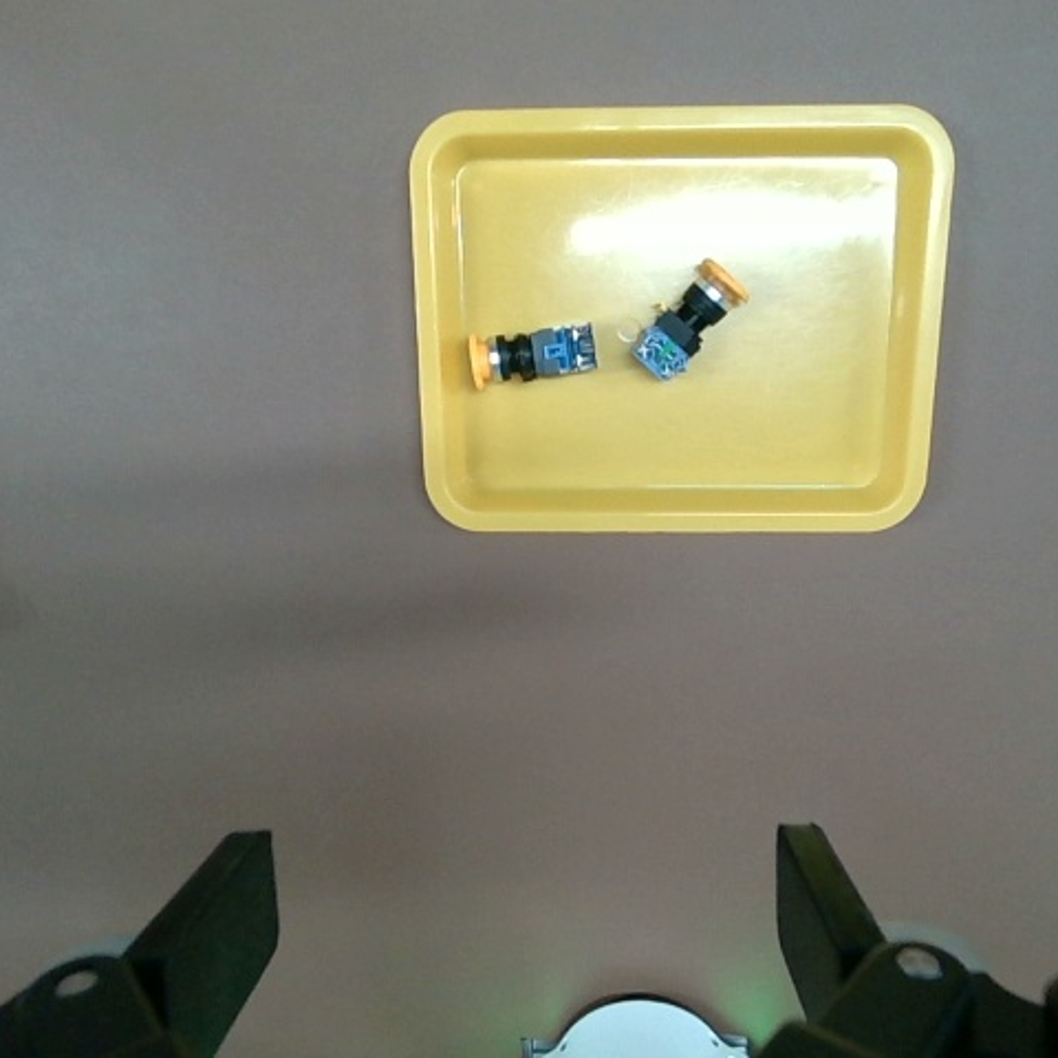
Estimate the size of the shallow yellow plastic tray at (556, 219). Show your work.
Real size ≈ 33.1 cm
Edge pixels: (417, 318), (937, 318)
Apparent size = 937 − 417 = 520 px
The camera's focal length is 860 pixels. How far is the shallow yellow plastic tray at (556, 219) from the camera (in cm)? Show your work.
Distance from the camera = focal length × real size / apparent size = 860 × 33.1 / 520 = 54.7 cm
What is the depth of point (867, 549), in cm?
59.8
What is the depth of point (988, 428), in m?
0.57
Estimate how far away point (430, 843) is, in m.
0.67
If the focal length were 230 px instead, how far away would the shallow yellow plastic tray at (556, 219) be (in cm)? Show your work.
Distance from the camera = focal length × real size / apparent size = 230 × 33.1 / 520 = 14.6 cm
